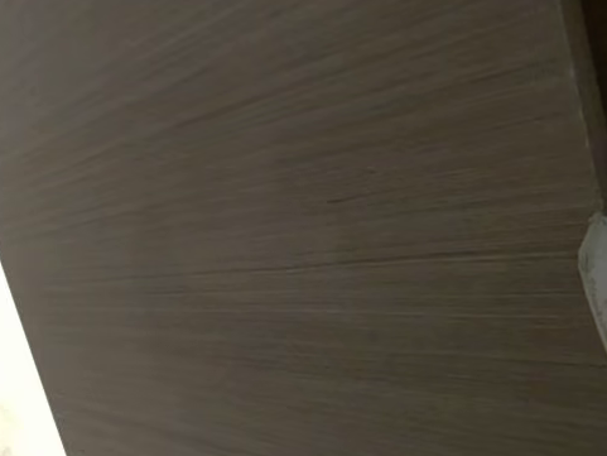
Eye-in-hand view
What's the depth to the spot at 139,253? Looks like 21cm.
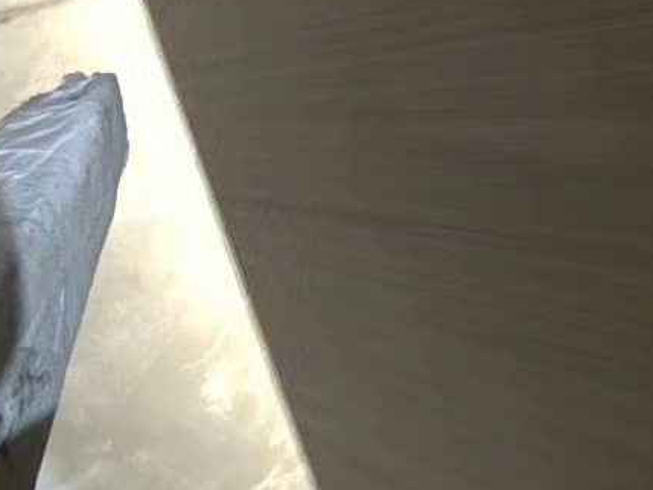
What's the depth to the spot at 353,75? Looks like 24cm.
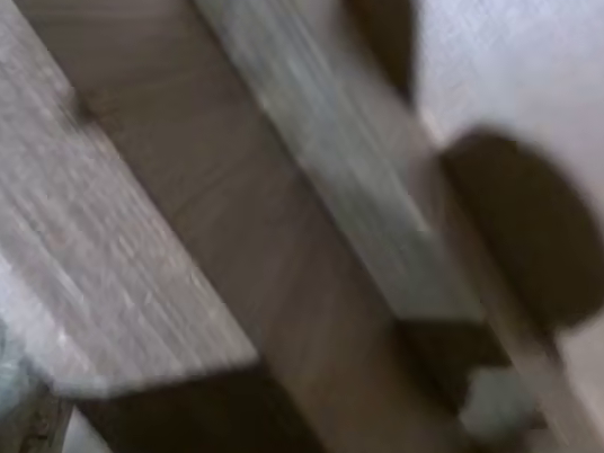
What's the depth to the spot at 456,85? Looks like 26cm.
